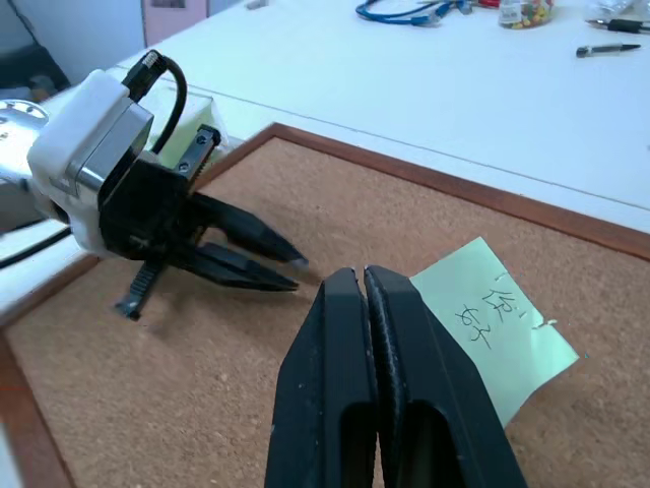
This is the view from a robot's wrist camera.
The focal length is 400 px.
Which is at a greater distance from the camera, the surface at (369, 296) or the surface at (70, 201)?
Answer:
The farther one is the surface at (70, 201).
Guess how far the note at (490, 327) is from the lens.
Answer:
It's about 7.5 inches away.
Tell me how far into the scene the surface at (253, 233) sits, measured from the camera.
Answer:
Looks like 8.8 inches.
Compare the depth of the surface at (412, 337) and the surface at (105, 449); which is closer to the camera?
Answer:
It looks like the surface at (412, 337) is nearer.
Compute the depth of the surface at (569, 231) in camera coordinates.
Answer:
8.8 inches or so.
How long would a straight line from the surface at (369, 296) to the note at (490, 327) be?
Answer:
roughly 5.0 inches
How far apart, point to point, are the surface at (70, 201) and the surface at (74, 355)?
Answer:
About 4.7 inches.
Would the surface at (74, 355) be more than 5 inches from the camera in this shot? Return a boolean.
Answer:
True
